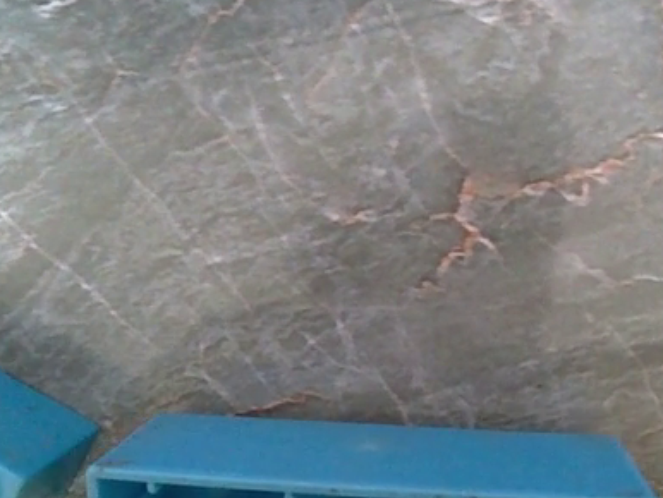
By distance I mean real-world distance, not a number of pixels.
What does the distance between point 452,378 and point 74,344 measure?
0.184ft

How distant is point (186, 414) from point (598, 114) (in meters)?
0.069

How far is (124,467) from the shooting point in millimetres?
77

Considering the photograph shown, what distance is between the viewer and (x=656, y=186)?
0.085m

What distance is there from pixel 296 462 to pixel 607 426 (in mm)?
44

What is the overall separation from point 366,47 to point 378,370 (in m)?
0.044

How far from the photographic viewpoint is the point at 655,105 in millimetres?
84

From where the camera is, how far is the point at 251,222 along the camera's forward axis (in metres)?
0.095

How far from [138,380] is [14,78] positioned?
0.046 m

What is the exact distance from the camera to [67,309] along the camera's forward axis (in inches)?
3.99

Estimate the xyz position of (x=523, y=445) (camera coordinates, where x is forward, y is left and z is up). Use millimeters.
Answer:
(81, -24, -25)

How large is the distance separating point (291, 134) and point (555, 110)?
0.115ft

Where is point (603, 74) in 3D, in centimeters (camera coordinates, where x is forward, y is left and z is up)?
(8.5, -3.5, 2.2)

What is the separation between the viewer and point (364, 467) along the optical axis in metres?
0.075

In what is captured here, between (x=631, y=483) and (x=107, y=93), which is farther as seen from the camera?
(x=107, y=93)

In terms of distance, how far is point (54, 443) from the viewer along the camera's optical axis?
0.307 ft

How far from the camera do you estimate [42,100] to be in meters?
0.099

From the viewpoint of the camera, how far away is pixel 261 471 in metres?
0.076

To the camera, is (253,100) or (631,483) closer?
(631,483)

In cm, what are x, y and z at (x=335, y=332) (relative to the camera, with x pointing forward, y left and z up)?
(9.4, -0.1, -1.2)
